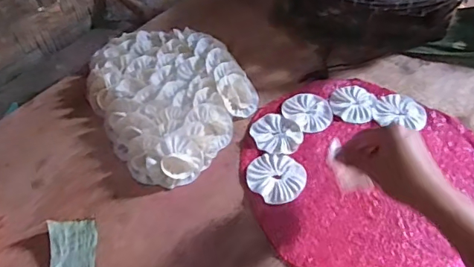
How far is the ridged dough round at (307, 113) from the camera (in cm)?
73.1
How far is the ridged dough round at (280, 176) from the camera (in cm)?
64.9
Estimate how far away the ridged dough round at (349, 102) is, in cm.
74.0
